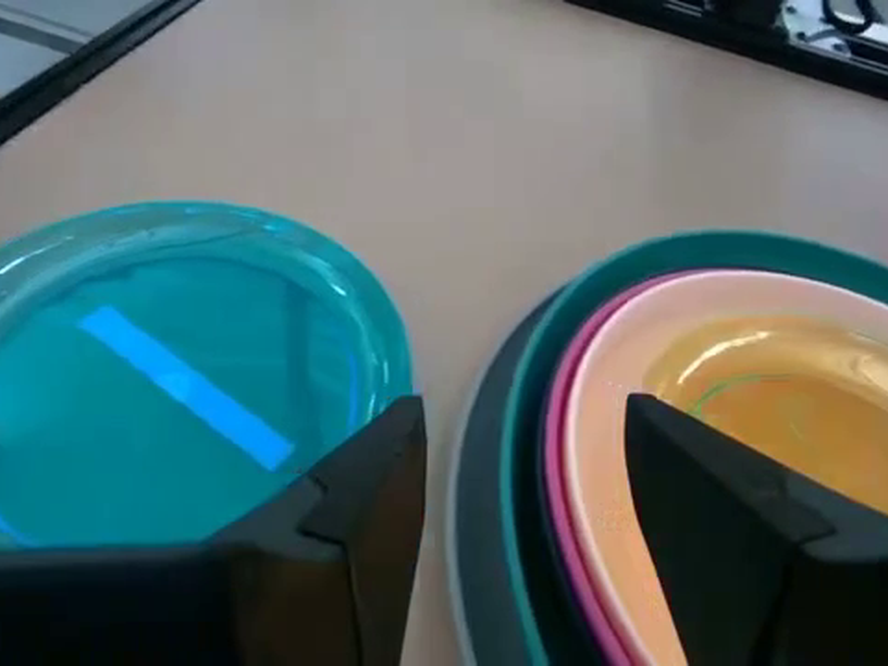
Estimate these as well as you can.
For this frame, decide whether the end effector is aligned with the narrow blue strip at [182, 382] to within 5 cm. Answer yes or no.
no
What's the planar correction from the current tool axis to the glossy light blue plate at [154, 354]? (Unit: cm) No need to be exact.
left 12 cm, down 2 cm
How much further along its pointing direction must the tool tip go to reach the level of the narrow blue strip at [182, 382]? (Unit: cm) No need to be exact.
~9 cm
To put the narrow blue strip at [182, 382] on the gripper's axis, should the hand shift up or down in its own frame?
down
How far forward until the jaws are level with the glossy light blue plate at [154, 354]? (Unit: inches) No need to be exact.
~4 in
